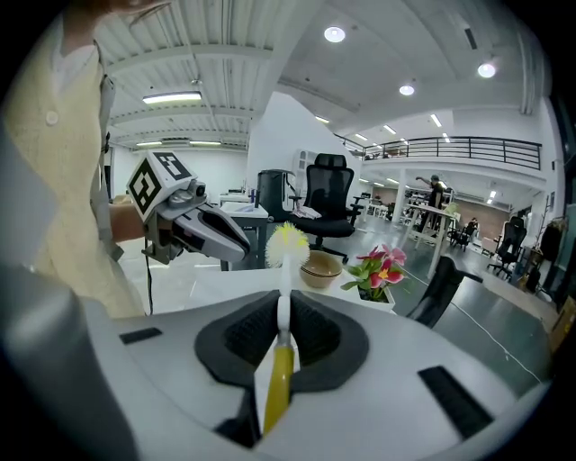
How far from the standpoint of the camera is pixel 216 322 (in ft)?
0.182

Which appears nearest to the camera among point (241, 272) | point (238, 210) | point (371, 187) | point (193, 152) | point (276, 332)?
point (276, 332)

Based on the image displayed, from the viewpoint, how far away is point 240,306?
0.243ft

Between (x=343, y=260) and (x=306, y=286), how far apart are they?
1.262m

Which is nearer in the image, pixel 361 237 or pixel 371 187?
pixel 361 237

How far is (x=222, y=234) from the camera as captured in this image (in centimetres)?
17.9

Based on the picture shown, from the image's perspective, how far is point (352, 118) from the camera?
152.39 inches

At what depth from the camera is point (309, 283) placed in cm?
30.8

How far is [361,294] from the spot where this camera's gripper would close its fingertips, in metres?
0.183

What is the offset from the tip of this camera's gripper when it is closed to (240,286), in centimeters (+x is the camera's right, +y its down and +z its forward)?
(-10.3, 9.0, 18.7)

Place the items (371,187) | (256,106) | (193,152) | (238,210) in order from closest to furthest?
1. (238,210)
2. (256,106)
3. (193,152)
4. (371,187)

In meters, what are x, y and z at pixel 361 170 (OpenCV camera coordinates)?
(3.141, -2.343, 5.166)

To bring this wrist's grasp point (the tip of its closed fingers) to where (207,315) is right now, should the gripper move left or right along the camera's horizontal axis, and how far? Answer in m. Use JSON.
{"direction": "left", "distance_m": 0.037}

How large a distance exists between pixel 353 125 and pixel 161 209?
5917 mm

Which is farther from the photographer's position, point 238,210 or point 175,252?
point 238,210

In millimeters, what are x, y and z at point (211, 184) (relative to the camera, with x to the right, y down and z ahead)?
(-2942, -1612, 4785)

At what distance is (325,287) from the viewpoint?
31.1 cm

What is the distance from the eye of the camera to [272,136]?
284.6 cm

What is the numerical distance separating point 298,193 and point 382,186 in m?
4.081

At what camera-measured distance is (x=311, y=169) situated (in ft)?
4.884

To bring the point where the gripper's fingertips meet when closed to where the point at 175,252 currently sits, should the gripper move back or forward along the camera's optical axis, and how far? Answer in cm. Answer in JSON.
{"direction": "forward", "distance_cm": 5.9}

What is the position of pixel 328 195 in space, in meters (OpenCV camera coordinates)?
(0.452, -0.326, 1.438)

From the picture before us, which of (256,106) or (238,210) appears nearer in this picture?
(238,210)

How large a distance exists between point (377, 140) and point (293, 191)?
504.9cm

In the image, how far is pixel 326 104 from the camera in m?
3.360

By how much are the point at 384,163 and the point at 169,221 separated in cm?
650.5

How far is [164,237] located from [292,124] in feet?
12.749
